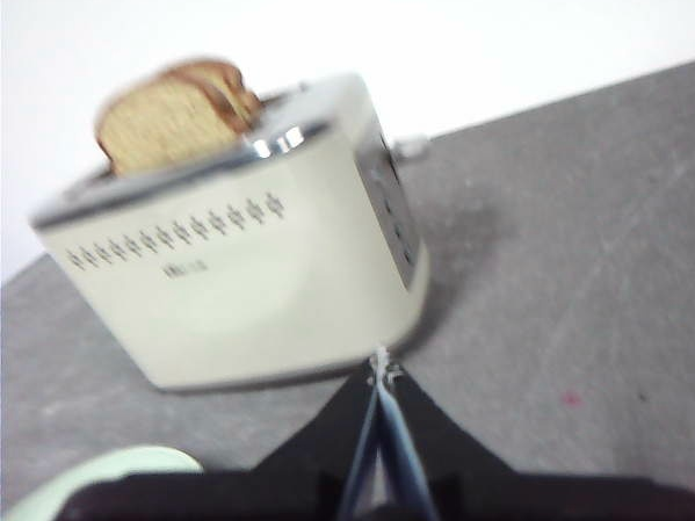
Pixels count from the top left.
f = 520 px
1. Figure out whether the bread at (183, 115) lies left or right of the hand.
For the bread at (183, 115), it's left.
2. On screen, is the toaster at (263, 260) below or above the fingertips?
In the picture, the toaster at (263, 260) is above the fingertips.
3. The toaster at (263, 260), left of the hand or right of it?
For the toaster at (263, 260), it's left.
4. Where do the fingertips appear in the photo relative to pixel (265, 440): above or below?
The fingertips appear above pixel (265, 440) in the photo.
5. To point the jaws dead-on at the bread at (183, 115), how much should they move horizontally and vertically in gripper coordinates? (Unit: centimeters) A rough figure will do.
Move 13 cm left and 4 cm up.
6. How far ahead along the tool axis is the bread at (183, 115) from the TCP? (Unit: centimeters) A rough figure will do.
About 25 cm, forward only.
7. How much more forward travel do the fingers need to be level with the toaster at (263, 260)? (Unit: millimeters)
Estimated 198 mm.
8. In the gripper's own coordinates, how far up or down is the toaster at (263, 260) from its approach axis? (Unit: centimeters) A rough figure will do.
Go 4 cm down.
